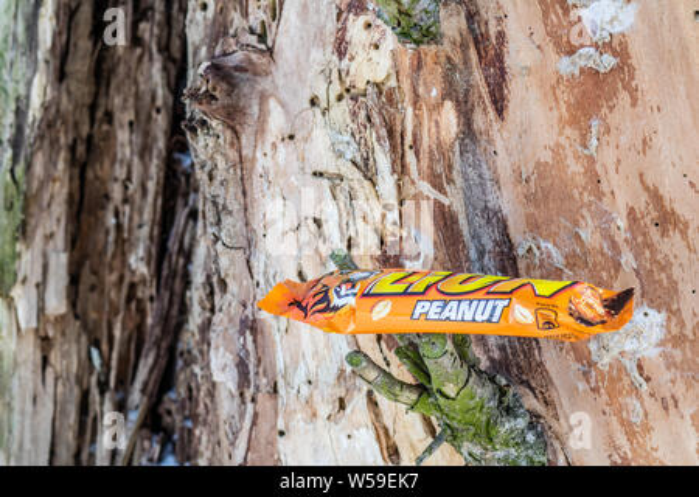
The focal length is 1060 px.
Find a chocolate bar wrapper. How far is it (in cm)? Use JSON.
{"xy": [451, 303], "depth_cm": 45.7}
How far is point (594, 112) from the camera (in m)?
0.478
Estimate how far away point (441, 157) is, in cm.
51.6
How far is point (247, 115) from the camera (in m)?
0.570
